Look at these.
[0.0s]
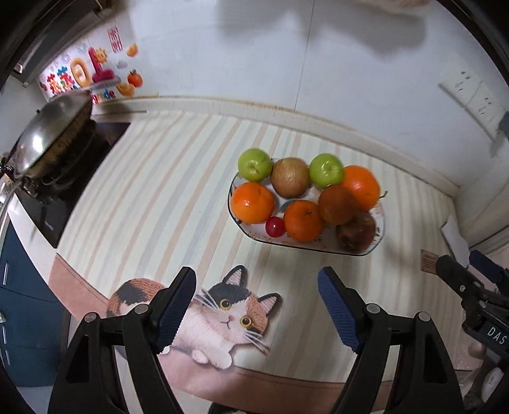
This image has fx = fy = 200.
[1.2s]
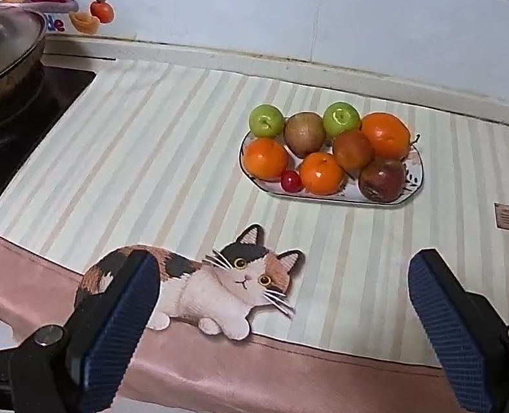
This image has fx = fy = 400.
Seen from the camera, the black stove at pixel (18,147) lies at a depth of 25.1 inches.
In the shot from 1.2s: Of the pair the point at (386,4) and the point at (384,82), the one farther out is the point at (384,82).
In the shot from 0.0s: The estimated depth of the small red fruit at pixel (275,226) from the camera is 11.0 inches.
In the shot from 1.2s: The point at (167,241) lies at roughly 21.1 inches from the camera.
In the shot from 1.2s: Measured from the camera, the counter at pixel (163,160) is 24.5 inches away.
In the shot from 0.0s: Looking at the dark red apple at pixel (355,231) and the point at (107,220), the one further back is the point at (107,220).
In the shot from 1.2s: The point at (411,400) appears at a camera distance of 15.6 inches.
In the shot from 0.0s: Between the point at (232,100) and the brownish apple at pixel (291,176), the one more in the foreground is the brownish apple at pixel (291,176).
